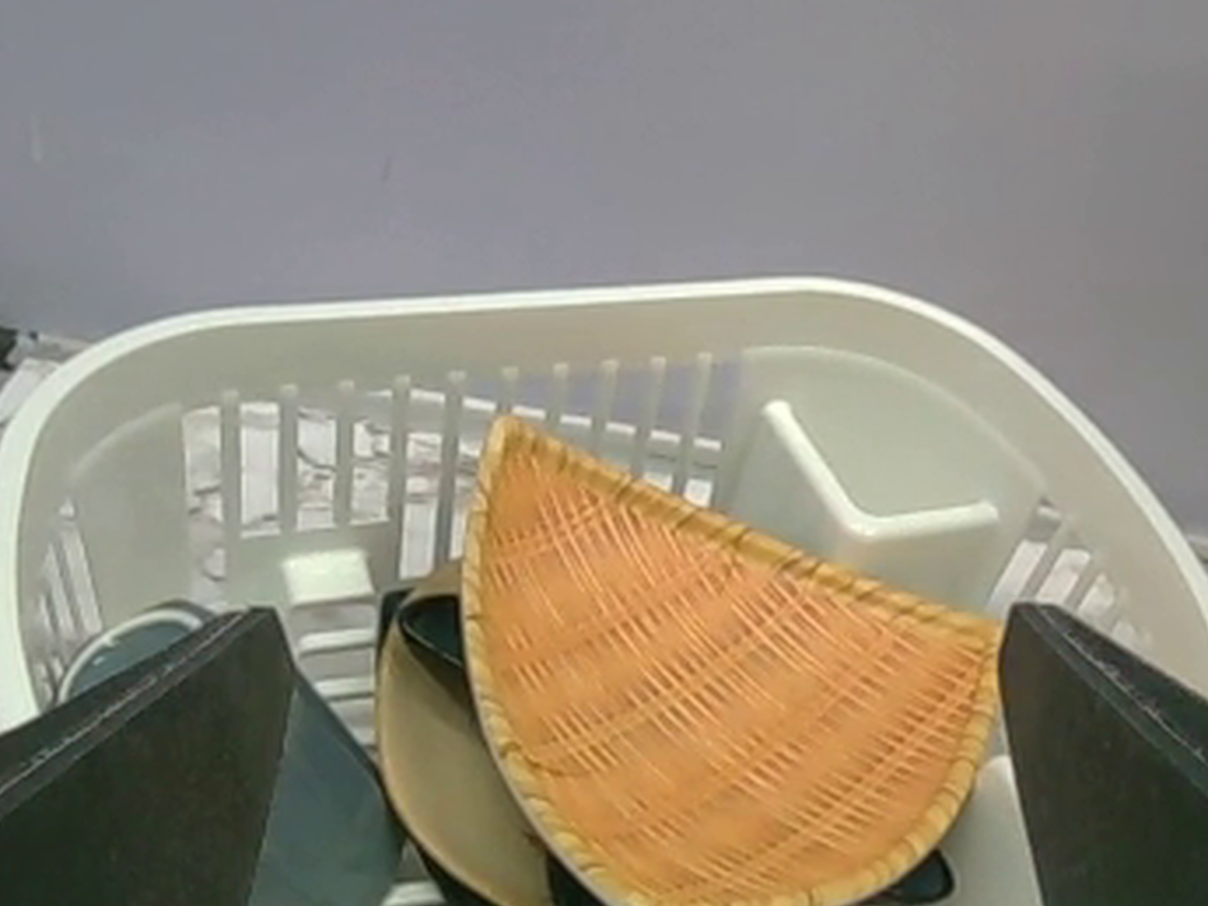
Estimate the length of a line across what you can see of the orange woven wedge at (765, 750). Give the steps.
Real size ≈ 18.3 cm
Edge pixels: (467, 624), (947, 828)
Apparent size = √((947 − 467)² + (828 − 624)²) = 522 px
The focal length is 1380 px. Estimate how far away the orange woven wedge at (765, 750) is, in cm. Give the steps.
Distance = focal length × real size ÷ apparent size = 1380 × 18.3 ÷ 522 = 48.4 cm
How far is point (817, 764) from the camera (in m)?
0.514
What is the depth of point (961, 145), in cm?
66.3
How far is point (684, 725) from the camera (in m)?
0.517
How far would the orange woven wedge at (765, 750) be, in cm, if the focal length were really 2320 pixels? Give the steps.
Distance = focal length × real size ÷ apparent size = 2320 × 18.3 ÷ 522 = 81.3 cm
